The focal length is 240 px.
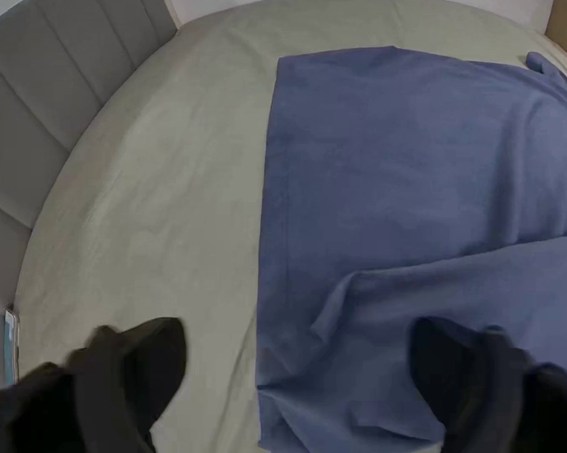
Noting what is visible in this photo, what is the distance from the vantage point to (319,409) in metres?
0.102

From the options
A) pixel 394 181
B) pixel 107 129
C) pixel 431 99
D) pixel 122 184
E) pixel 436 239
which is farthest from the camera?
pixel 107 129

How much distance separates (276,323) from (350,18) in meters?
0.507

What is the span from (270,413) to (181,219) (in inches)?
6.00

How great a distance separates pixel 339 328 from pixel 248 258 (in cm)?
7.3

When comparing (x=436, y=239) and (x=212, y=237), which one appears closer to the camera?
(x=436, y=239)

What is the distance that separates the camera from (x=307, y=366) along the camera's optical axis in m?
0.118

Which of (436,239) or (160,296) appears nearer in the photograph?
(436,239)

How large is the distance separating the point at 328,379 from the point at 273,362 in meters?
0.033

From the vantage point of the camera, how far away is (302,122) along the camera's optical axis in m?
0.201

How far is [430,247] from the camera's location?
0.430 ft

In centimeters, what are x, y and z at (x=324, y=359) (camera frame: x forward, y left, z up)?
(11.8, -2.2, -7.5)

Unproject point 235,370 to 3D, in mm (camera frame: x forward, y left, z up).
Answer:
(126, 30, -87)

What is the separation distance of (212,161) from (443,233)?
194 mm

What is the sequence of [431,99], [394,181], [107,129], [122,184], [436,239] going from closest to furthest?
[436,239] → [394,181] → [431,99] → [122,184] → [107,129]

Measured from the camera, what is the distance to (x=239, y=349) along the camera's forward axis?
0.131 m

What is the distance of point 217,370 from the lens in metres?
0.128

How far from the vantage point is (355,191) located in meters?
0.159

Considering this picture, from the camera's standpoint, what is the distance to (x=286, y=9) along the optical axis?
414mm

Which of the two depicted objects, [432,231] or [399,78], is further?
[399,78]

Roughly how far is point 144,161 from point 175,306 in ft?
0.556

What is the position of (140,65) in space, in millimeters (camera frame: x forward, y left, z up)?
(470, 400, 431)

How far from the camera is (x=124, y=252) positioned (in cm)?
18.2
